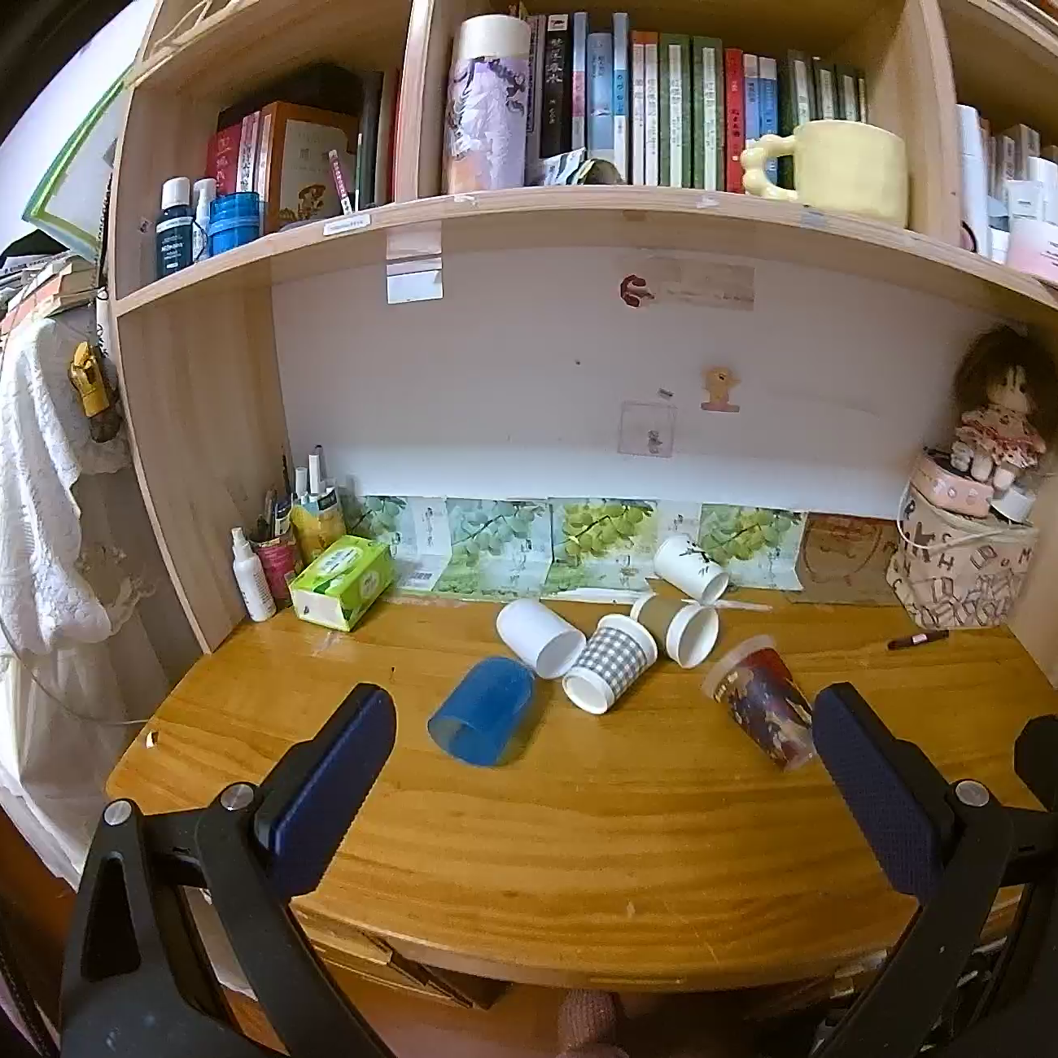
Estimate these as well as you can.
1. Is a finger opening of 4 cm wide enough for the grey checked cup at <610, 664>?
no
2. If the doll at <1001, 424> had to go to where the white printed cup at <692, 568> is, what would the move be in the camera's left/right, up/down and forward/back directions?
40.7 cm left, then 18.7 cm down, then 14.3 cm forward
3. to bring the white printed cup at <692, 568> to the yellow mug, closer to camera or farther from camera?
closer
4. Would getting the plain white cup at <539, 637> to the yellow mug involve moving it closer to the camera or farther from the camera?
closer
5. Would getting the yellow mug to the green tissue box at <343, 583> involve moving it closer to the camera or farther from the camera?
farther
